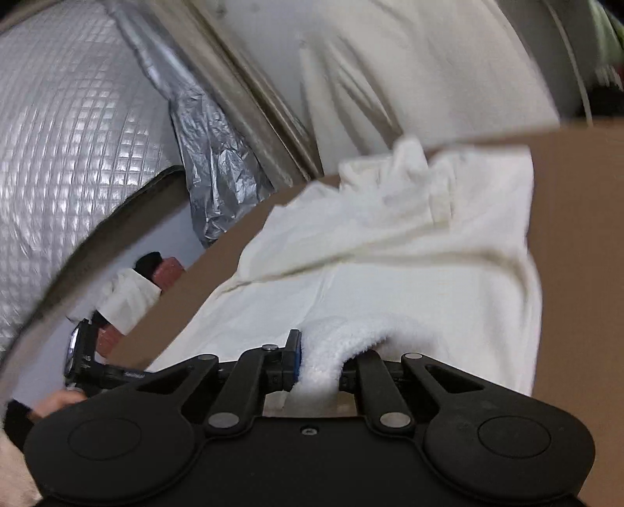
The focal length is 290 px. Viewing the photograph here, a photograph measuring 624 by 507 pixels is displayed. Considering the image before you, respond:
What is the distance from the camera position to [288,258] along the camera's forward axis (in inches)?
18.95

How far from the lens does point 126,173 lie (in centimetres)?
90.8

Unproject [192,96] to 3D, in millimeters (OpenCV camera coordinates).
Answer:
(-495, -778, 1046)

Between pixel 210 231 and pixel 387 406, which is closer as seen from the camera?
pixel 387 406

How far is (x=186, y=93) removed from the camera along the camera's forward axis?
1035 millimetres

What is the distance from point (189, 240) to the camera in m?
1.24

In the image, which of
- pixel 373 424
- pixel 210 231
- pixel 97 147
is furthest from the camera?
pixel 210 231

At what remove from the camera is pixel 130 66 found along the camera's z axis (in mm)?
893

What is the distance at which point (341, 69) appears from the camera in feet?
2.34

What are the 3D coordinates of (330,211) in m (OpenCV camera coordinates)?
(0.046, -0.113, 0.526)

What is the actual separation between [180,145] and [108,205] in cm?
41.5

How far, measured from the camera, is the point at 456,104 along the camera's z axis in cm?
58.0

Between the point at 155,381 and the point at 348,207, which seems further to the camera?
the point at 348,207

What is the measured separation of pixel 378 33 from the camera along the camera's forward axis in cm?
57.7

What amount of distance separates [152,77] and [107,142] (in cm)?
40.4

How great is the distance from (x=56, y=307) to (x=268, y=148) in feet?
3.75

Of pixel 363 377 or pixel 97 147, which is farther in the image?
pixel 97 147

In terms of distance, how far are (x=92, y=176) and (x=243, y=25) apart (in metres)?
0.96

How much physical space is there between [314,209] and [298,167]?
2.711ft

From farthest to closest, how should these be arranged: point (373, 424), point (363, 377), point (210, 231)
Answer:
point (210, 231)
point (363, 377)
point (373, 424)

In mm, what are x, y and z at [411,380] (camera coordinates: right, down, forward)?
(33, 33, 83)

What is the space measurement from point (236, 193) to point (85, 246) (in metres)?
0.69

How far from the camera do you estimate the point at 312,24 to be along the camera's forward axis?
679mm
